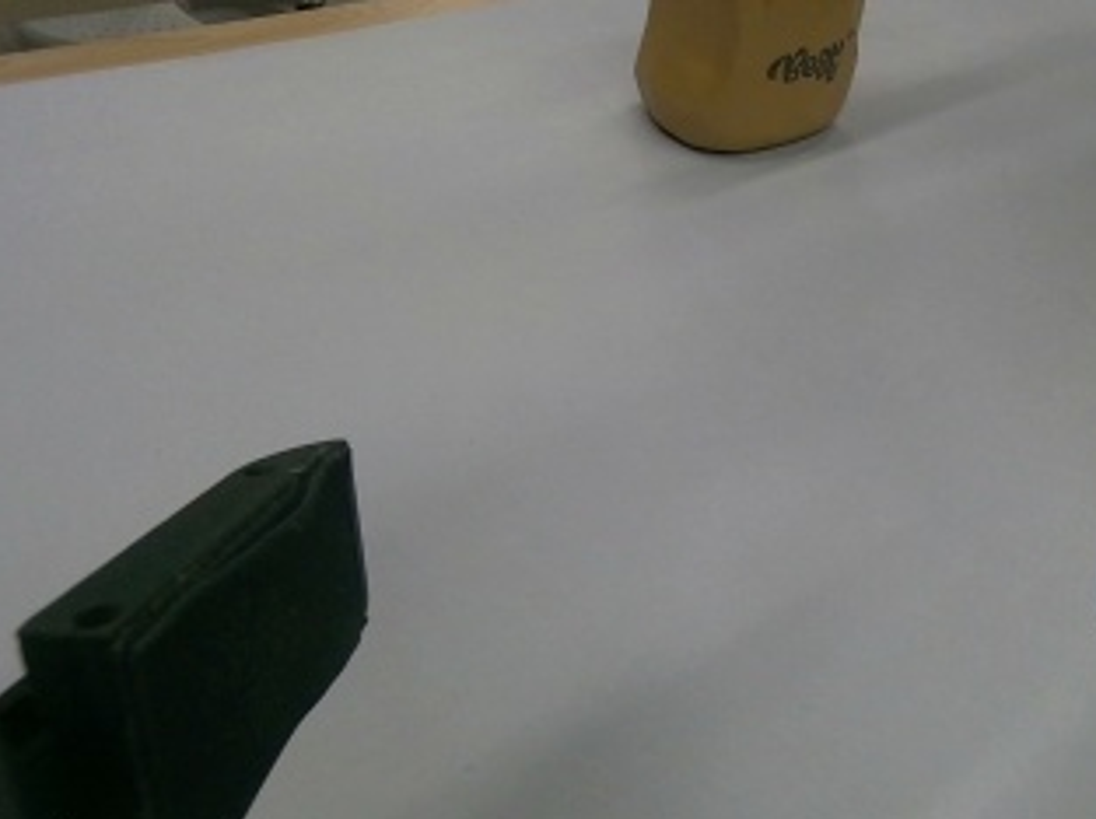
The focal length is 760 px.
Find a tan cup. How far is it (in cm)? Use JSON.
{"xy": [747, 61], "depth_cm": 26.1}
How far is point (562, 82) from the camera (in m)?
0.327
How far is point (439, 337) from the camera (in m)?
0.209
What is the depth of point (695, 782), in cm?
13.2
